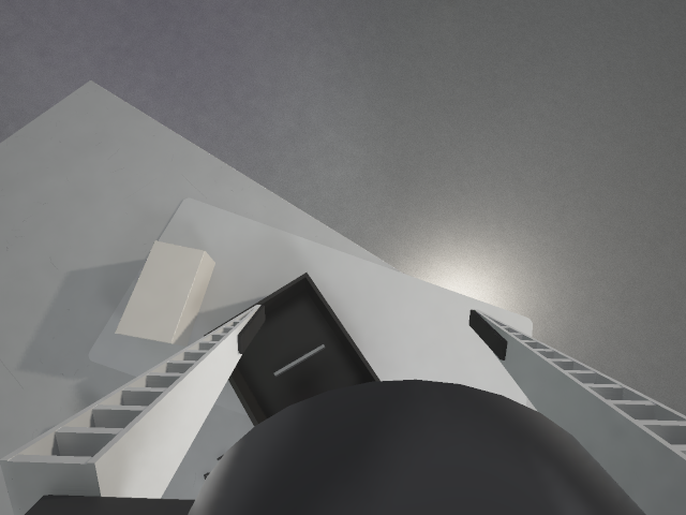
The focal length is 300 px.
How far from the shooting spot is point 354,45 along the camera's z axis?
1.894m

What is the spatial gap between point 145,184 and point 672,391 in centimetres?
217.6

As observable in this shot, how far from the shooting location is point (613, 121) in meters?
1.961

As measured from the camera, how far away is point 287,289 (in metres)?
0.402

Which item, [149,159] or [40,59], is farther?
[40,59]

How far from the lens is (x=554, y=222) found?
1.620 metres

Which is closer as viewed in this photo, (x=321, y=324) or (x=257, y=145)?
(x=321, y=324)

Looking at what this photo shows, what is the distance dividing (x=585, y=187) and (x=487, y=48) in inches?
45.25

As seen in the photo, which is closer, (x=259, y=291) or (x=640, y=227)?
(x=259, y=291)

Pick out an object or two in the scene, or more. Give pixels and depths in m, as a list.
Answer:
- bin [291,341]: 0.441 m
- box [167,294]: 0.392 m

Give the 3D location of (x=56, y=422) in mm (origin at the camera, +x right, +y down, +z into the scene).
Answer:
(-362, 208, 378)

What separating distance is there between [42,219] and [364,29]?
216.0 cm

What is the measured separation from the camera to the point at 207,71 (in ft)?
5.484

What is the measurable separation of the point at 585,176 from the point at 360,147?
4.423ft

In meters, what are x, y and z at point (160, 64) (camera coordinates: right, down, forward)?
(-1.005, -1.058, 1.645)

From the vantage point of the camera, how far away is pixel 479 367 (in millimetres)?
467

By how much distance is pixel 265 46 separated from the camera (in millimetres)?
1792

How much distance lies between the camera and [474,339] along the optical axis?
0.481 meters
